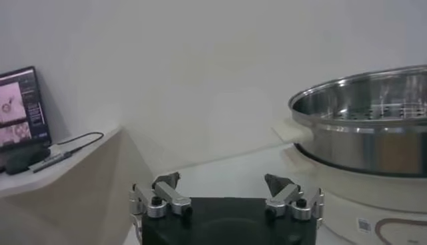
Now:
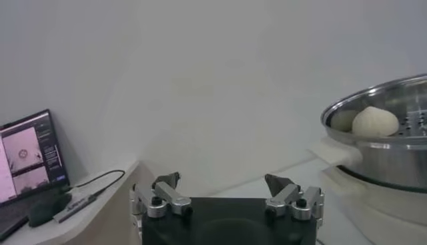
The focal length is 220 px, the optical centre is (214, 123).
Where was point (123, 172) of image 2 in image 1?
[101, 135]
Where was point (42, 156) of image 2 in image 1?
[25, 112]
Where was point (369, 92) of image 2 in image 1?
[339, 83]
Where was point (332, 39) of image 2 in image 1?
[320, 28]
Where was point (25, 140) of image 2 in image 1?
[8, 94]
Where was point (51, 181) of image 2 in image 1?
[33, 137]
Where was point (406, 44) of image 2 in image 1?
[389, 42]
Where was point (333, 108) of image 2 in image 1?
[304, 93]
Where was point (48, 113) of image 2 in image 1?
[33, 70]
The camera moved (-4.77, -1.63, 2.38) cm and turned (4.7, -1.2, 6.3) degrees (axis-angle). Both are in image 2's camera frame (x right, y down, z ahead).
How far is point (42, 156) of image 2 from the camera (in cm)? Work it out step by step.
In image 1: (25, 112)
Lens distortion: small
Corrected for the turn = (25, 112) rotated by (-4.7, 1.2, -6.3) degrees = (33, 150)
Shift in x = 33 − 42 = -9 px, too small to triangulate
Depth ≈ 68.8 cm
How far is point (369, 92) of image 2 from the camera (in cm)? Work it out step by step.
In image 1: (339, 83)
Lens distortion: small
Corrected for the turn = (339, 83) rotated by (-4.7, 1.2, -6.3) degrees = (339, 87)
Shift in x = 339 − 369 = -30 px
Pixels from centre = 339 − 214 = 125 px
Depth = (focal length × move right − pixels from centre × move ahead) ÷ shift = (220 × (-4.77) − 125 × 2.38) ÷ (-30) = (-1049.4 − 297.5) ÷ (-30) = -1346.9 ÷ (-30) = 44.9 cm
